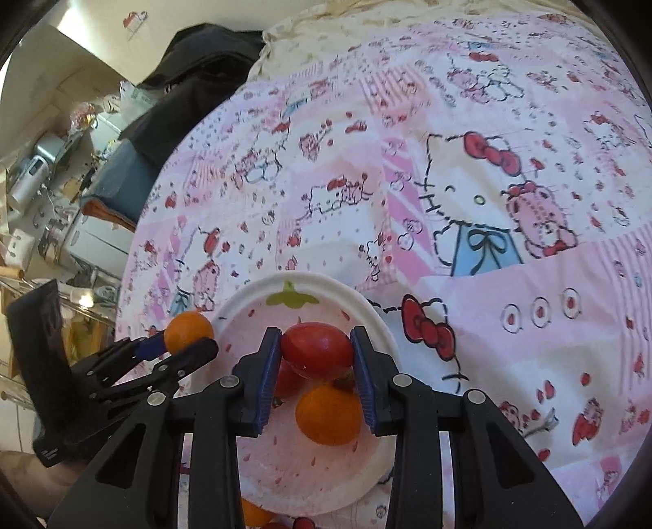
### How far into the scene is the surface at <342, 173>, counting from the camera? No need to be exact. Reply in plain English.
Depth: 24 cm.

### Relative to the camera, is the red tomato-like fruit at <318, 349> nearer than the surface at <445, 382>? Yes or no?
yes

